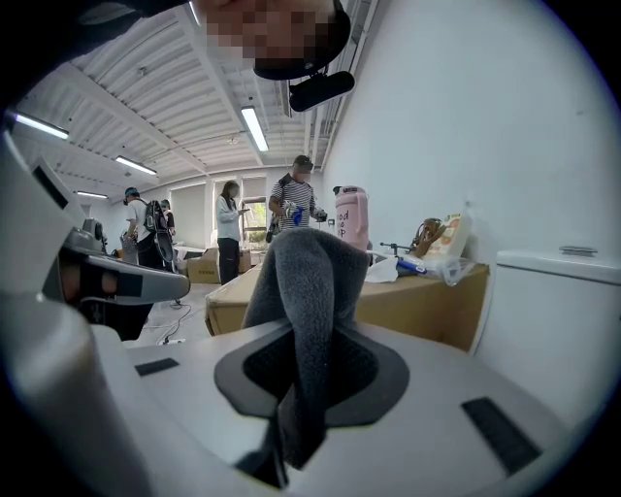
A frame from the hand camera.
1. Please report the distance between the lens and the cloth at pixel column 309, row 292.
approx. 0.09 metres
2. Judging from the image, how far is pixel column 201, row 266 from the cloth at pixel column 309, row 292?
approx. 3.24 metres
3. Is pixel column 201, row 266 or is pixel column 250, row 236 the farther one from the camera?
pixel column 250, row 236
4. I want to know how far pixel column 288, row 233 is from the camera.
approx. 0.10 metres
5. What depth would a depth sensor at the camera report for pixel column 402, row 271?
approx. 0.38 metres
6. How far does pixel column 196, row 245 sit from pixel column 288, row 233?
approx. 4.73 metres
